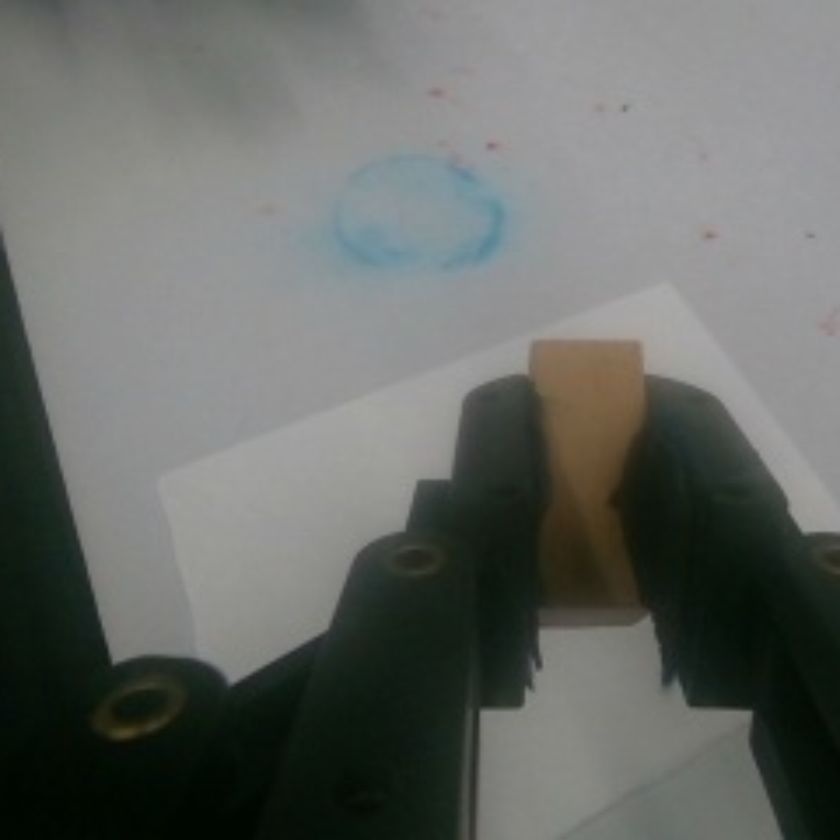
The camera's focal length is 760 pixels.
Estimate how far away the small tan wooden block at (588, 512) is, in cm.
10.2
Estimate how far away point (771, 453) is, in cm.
19.1
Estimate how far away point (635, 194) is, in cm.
23.1
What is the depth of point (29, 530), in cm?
17.4
